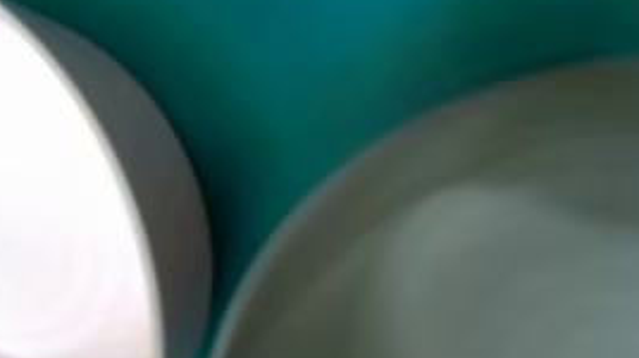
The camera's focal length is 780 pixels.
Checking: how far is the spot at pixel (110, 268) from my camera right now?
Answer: Approximately 6.3 inches
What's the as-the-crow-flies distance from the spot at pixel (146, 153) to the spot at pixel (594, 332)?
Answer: Approximately 3.2 inches
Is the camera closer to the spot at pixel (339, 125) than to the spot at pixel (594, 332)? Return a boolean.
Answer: False
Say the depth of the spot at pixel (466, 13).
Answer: Approximately 5.5 inches
